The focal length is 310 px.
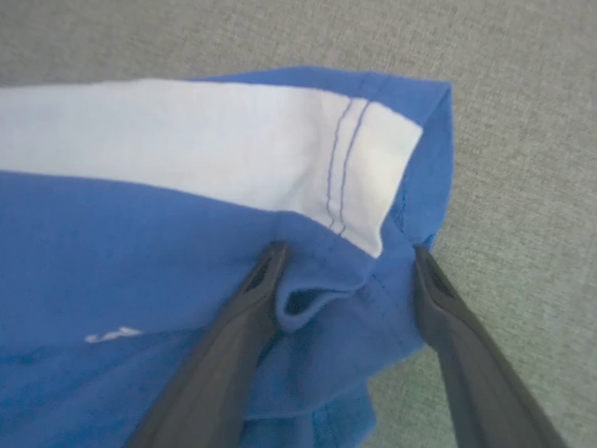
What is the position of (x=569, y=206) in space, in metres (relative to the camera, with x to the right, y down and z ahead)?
(0.086, -0.005, 0.088)

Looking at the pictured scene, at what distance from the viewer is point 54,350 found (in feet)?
0.32

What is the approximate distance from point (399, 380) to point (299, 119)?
8.6 cm

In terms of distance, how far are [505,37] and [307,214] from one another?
3.47 inches

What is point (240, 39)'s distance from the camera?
0.10 metres

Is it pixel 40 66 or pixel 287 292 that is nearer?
pixel 287 292

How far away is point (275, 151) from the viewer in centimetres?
9.5

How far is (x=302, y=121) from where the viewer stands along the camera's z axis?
93 millimetres

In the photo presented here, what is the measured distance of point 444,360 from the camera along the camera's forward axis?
7.1 cm

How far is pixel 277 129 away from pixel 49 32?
8.8cm

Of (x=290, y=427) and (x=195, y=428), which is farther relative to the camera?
(x=290, y=427)

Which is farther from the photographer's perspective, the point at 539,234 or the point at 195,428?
the point at 539,234

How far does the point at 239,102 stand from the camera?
97 millimetres

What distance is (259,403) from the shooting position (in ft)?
0.28

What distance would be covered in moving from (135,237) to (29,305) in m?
0.04

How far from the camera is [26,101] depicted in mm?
105

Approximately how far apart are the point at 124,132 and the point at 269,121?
4.5 cm

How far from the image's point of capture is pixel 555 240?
0.289ft

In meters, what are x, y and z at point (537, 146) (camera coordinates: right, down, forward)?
(0.077, -0.025, 0.090)

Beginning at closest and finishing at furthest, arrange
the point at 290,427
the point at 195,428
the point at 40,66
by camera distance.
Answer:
the point at 195,428 < the point at 290,427 < the point at 40,66

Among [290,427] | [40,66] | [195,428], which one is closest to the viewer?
[195,428]

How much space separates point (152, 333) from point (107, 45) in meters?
0.09

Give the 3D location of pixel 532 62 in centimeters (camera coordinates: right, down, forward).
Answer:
(7.7, -5.3, 9.2)
